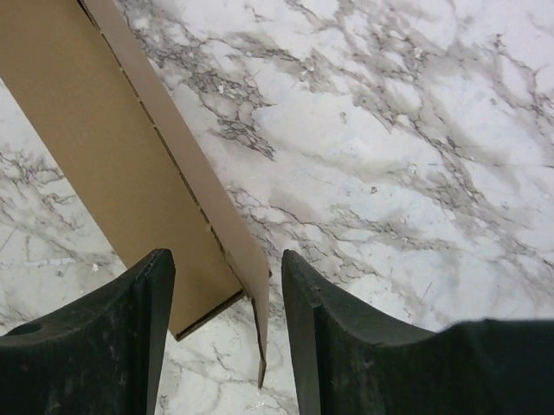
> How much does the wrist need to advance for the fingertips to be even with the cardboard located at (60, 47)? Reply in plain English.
The along-axis distance from the fingertips to the cardboard located at (60, 47) works out to 115 mm.
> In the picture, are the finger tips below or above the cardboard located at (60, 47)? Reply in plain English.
The finger tips appear below the cardboard located at (60, 47) in the picture.
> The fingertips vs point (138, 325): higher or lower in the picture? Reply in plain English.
In the picture, the fingertips appear higher than point (138, 325).
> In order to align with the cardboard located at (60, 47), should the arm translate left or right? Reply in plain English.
The cardboard located at (60, 47) is positioned to the gripper's left.
